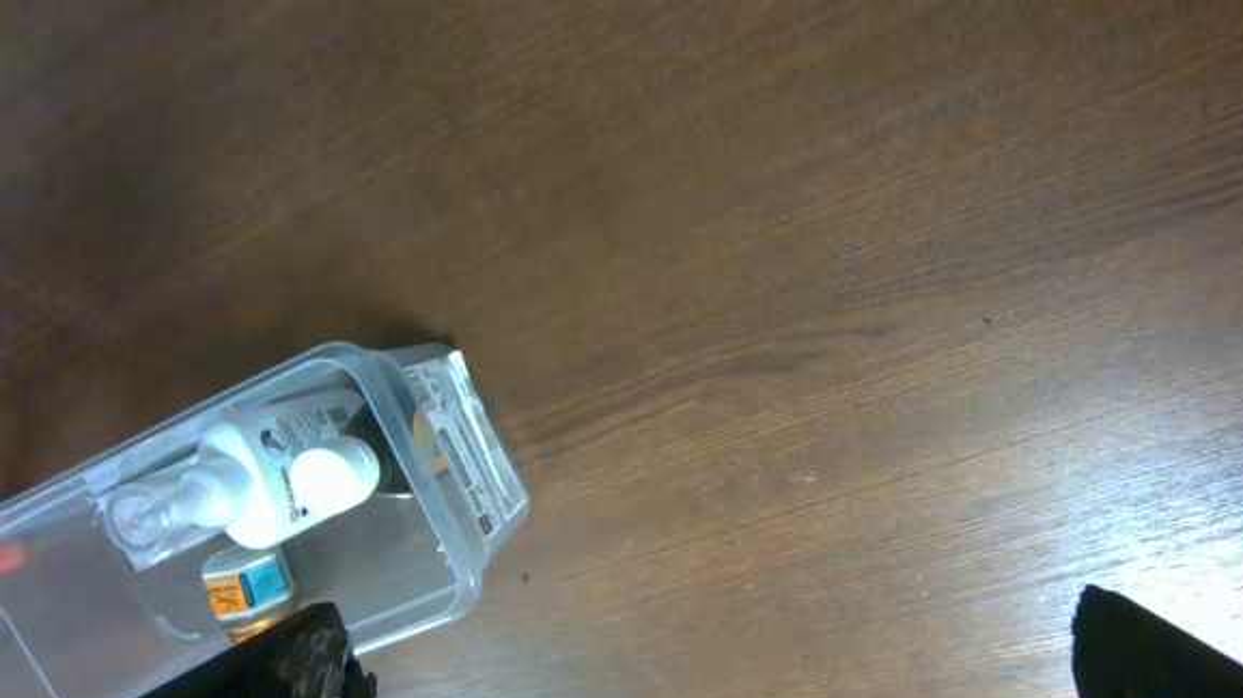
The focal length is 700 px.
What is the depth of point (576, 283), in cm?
37.2
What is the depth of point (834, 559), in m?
0.379
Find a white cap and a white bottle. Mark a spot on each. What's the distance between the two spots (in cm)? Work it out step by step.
White cap: pixel (337, 470), depth ≈ 28.5 cm
White bottle: pixel (231, 494), depth ≈ 30.0 cm
Gap across the image ≈ 5.5 cm
Depth gap = 30.0 - 28.5 = 1.5 cm
Total distance = √(gap across the image² + depth gap²) = √(5.5² + 1.5²) = 5.7 cm
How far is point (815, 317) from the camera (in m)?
0.356
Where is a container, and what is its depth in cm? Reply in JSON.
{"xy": [108, 617], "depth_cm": 47.5}
